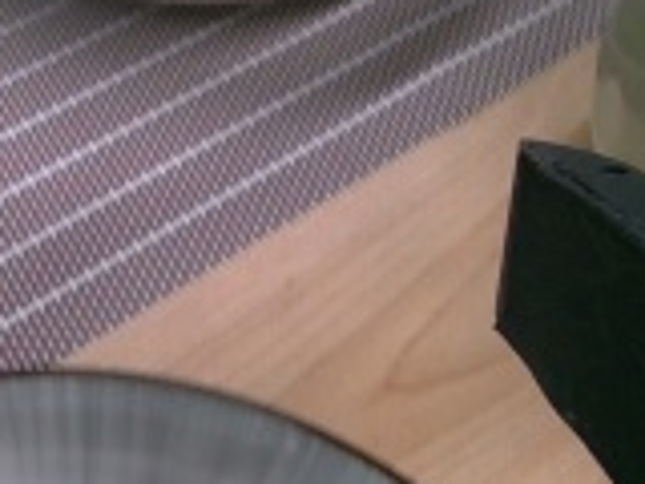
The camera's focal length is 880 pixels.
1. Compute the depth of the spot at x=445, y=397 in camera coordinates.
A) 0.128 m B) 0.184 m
B
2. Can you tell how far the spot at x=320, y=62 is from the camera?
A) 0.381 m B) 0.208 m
B
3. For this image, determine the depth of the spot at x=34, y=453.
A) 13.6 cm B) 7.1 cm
A
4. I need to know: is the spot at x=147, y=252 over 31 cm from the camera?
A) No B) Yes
A
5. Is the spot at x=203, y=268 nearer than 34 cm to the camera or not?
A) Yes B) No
A
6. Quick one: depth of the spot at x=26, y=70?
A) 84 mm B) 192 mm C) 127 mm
B
